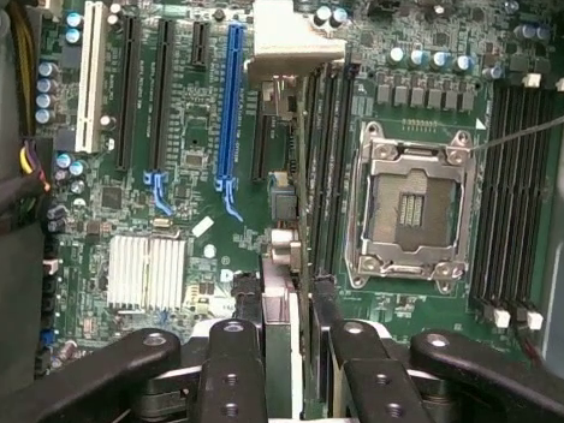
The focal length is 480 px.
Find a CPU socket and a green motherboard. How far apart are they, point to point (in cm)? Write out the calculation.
CPU socket: pixel (410, 188), depth ≈ 28.8 cm
Green motherboard: pixel (421, 103), depth ≈ 28.7 cm
Difference across the image ≈ 5.2 cm
Depth difference = 28.8 − 28.7 = 0.1 cm
Distance = √(difference across the image² + depth difference²) = √(5.2² + 0.1²) = 5.2 cm
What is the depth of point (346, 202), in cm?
28.9
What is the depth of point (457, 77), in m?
0.288
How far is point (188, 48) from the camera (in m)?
0.281
